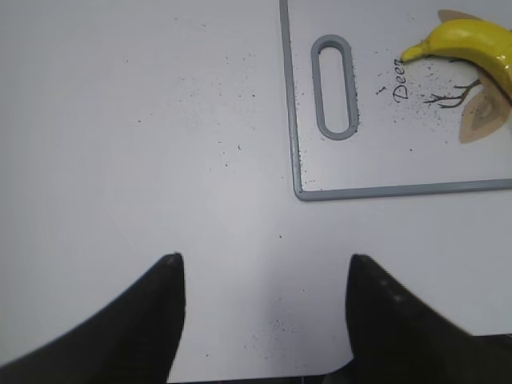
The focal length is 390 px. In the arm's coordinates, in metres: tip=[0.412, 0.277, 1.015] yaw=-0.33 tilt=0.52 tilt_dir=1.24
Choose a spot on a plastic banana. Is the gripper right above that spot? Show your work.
Plastic banana: pixel (478, 42)
Spot straight below the gripper: (262, 257)
Offset right in the picture ≈ 0.197 m
Offset up in the picture ≈ 0.196 m
Picture right, in the arm's axes = (cos(yaw), sin(yaw)) = (cos(-0.33), sin(-0.33)) = (0.946, -0.324)
Picture up, in the arm's axes = (-sin(yaw), cos(yaw)) = (0.324, 0.946)
Move = offset right * picture right + offset up * picture up = 0.197 * (0.946, -0.324) + 0.196 * (0.324, 0.946) = (0.250, 0.122) m
Goal = tip + move = (0.412, 0.277) + (0.250, 0.122) = (0.662, 0.399) m
Length of the move = sqrt(0.250^2 + 0.122^2) = 0.278 m
Lined up (within 0.02 m)? 0.278 >= 0.02, so no
